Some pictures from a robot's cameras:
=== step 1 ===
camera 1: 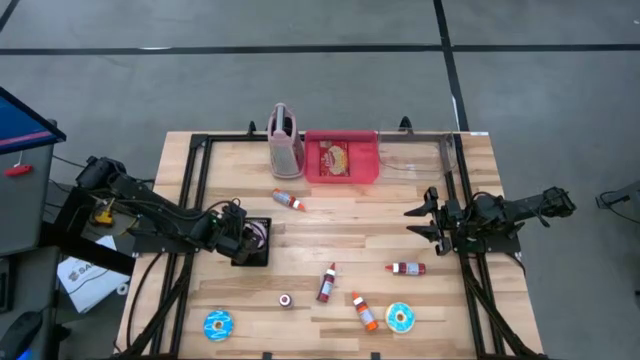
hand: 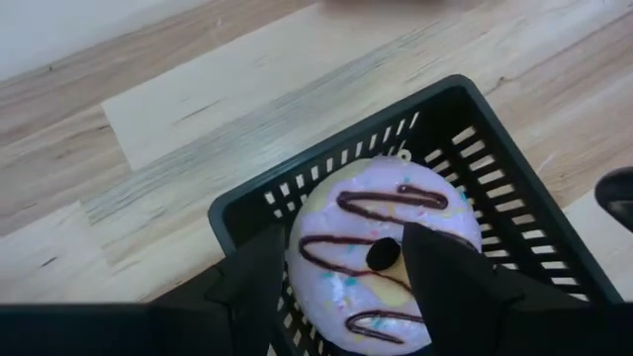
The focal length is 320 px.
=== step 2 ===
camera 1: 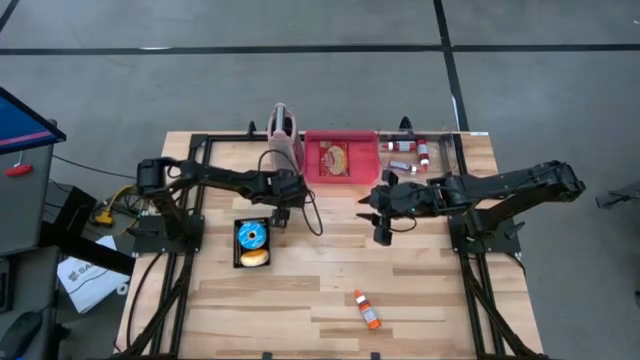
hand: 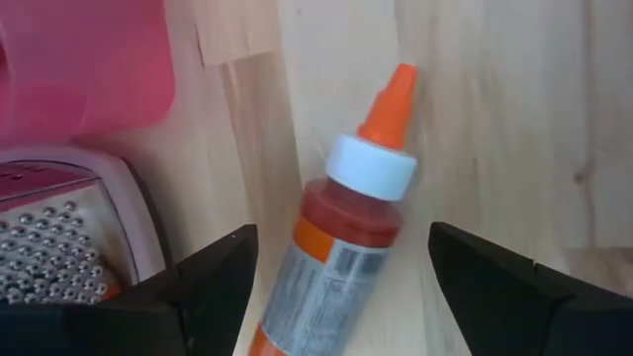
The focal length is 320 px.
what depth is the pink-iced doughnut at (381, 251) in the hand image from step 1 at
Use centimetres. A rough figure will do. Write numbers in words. Twelve centimetres
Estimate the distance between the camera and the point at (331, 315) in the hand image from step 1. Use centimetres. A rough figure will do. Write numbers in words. Twelve centimetres
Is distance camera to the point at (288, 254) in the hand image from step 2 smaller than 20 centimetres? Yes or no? Yes
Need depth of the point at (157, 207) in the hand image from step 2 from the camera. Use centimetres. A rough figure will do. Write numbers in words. Sixteen centimetres
